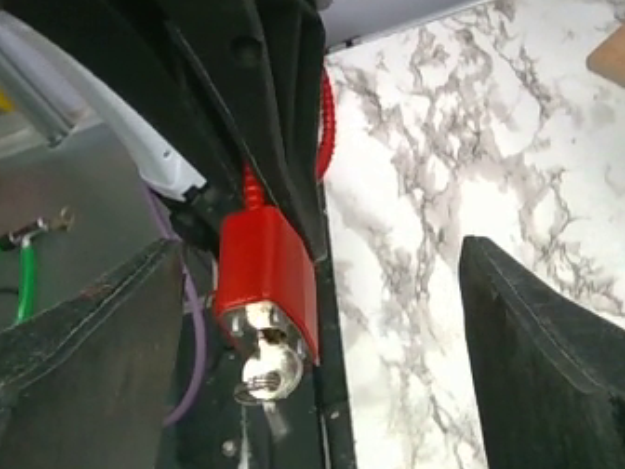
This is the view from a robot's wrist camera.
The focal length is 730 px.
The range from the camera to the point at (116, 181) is 83.2 centimetres.
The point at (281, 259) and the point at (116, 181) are 68.2 centimetres apart.
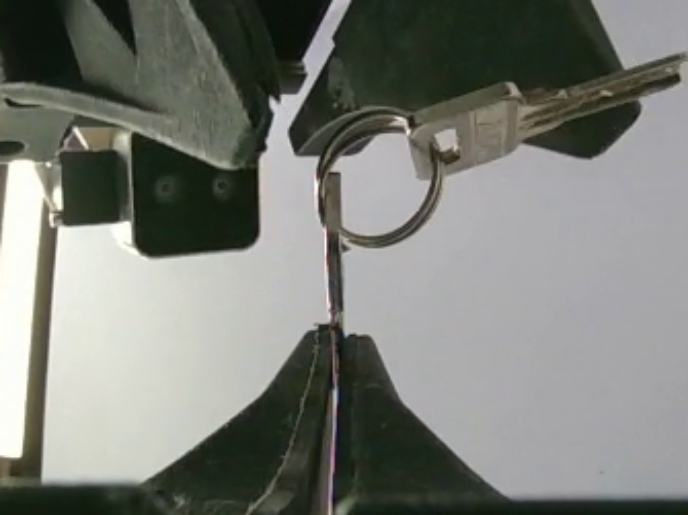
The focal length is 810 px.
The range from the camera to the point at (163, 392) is 100.2 centimetres.
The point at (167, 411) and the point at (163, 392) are 2.4 centimetres apart.
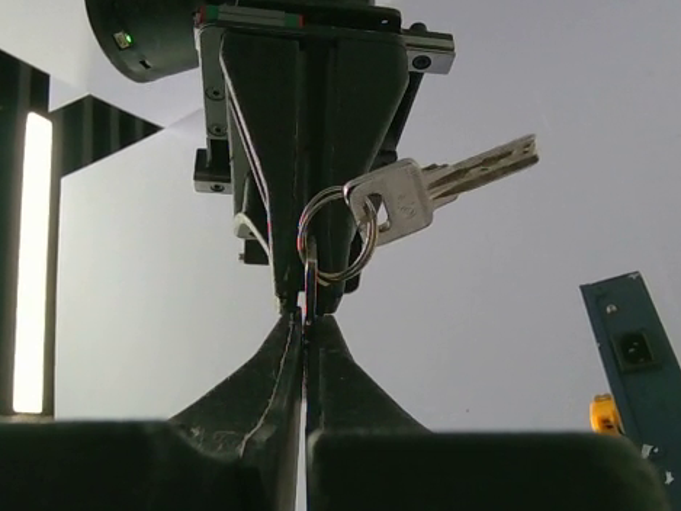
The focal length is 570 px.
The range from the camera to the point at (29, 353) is 168.1 centimetres.
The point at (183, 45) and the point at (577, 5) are 67.3 centimetres apart.
